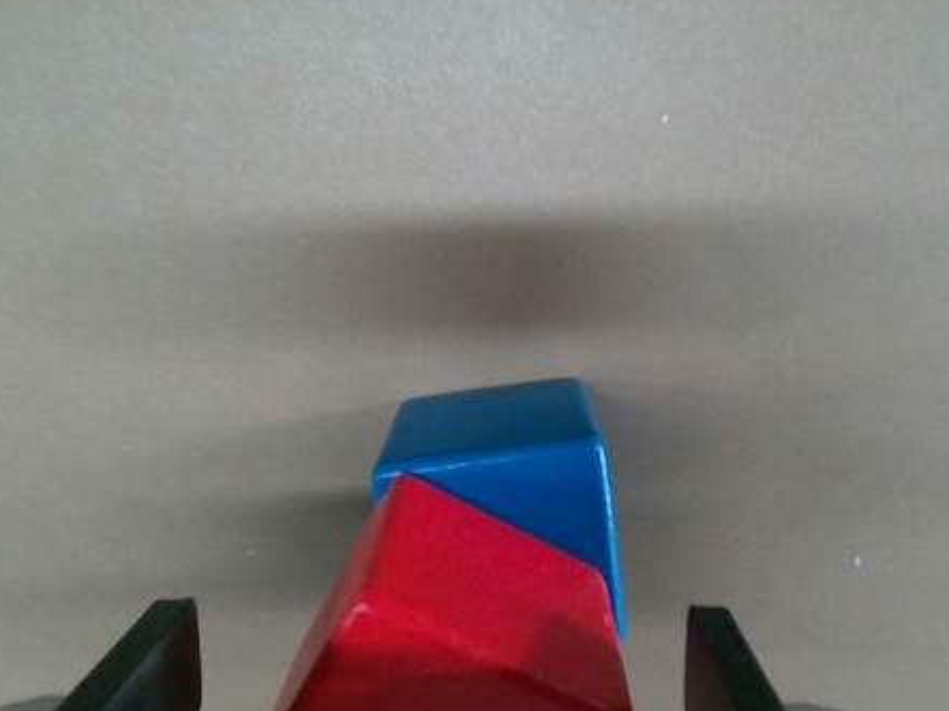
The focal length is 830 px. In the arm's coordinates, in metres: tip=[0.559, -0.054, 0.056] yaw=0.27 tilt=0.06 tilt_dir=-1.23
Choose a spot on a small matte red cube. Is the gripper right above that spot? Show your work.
Small matte red cube: at (440, 684)
Spot straight below the gripper: (450, 624)
Offset right in the image: about 0.000 m
Offset up in the image: about 0.009 m, after correcting for the viewing angle (in raw pixels, the point is below the landing spot)
Image right, in the arm's axes = (cos(yaw), sin(yaw)) = (cos(0.27), sin(0.27)) = (0.964, 0.267)
Image up, in the arm's axes = (-sin(yaw), cos(yaw)) = (-0.267, 0.964)
Move = offset right * image right + offset up * image up = 0.000 * (0.964, 0.267) + 0.009 * (-0.267, 0.964) = (-0.002, 0.009) m
Goal = tip + move = (0.559, -0.054) + (-0.002, 0.009) = (0.557, -0.045) m
Distance to move = sqrt((-0.002)^2 + 0.009^2) = 0.009 m
Lined up (within 0.02 m)? 0.009 < 0.02, so yes
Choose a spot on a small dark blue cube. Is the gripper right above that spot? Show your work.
Small dark blue cube: at (523, 457)
Spot straight below the gripper: (450, 624)
Offset right in the image: about 0.016 m
Offset up in the image: about 0.030 m
Image right, in the arm's axes = (cos(yaw), sin(yaw)) = (cos(0.27), sin(0.27)) = (0.964, 0.267)
Image up, in the arm's axes = (-sin(yaw), cos(yaw)) = (-0.267, 0.964)
Move = offset right * image right + offset up * image up = 0.016 * (0.964, 0.267) + 0.030 * (-0.267, 0.964) = (0.007, 0.033) m
Goal = tip + move = (0.559, -0.054) + (0.007, 0.033) = (0.566, -0.021) m
Distance to move = sqrt(0.007^2 + 0.033^2) = 0.034 m
Lined up (within 0.02 m)? 0.034 >= 0.02, so no
